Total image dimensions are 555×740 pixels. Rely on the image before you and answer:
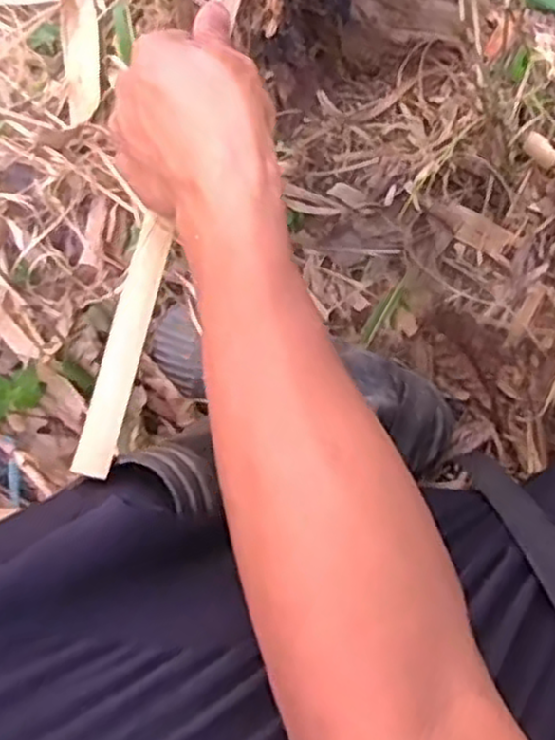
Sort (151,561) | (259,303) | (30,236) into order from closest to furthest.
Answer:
(259,303) < (151,561) < (30,236)

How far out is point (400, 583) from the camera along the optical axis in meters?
0.284

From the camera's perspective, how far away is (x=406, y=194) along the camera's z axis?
2.118 ft

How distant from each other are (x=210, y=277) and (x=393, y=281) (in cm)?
36.7

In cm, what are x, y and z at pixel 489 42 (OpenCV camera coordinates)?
(20.2, -31.2, 65.9)

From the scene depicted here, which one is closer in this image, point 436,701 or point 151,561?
point 436,701

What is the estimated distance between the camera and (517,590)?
0.413 meters

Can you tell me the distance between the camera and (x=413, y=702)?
0.266 m

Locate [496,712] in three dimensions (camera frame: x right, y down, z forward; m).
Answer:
(0.077, 0.113, 0.286)

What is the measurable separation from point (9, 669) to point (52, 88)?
0.549 meters

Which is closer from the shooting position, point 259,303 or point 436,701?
point 436,701

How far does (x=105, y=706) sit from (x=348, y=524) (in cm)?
11.7

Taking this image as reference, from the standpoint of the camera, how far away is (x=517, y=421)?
0.647 m

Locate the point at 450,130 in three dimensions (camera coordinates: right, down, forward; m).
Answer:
(0.153, -0.213, 0.627)

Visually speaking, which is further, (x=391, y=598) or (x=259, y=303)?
(x=259, y=303)

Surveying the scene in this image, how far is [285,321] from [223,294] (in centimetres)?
2.9

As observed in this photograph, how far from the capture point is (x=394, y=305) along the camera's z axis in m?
0.658

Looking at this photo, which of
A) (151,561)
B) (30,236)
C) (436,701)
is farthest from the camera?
(30,236)

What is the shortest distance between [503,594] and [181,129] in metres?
0.285

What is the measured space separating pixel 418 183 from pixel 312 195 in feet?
0.315

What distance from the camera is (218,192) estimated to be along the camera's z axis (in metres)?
0.325

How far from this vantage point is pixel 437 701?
272mm

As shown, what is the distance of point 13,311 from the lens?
684mm
